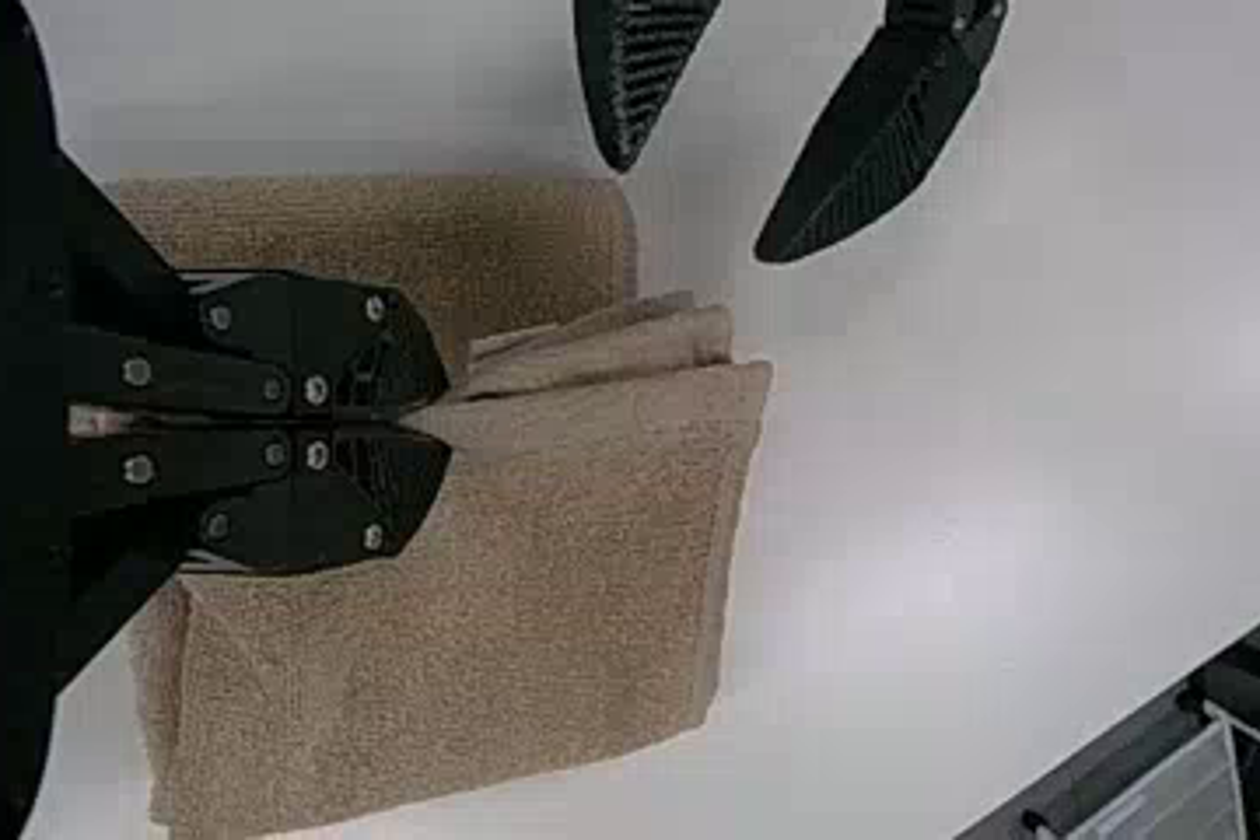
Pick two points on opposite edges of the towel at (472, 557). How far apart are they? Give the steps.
Actual size: about 19.9 cm
Edge pixels: (130, 637), (740, 496)
Size in the image = sqrt((740 - 130)^2 + (637 - 496)^2) = 626 px
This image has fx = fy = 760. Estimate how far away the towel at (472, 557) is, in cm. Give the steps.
Distance from the camera = focal length * actual size / size in the image = 760 * 19.9 / 626 = 24.2 cm
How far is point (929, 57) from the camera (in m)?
0.214
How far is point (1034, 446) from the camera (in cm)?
39.0
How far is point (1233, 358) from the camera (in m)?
0.440
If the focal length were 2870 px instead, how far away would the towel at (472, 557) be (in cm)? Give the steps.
Distance from the camera = focal length * actual size / size in the image = 2870 * 19.9 / 626 = 91.2 cm
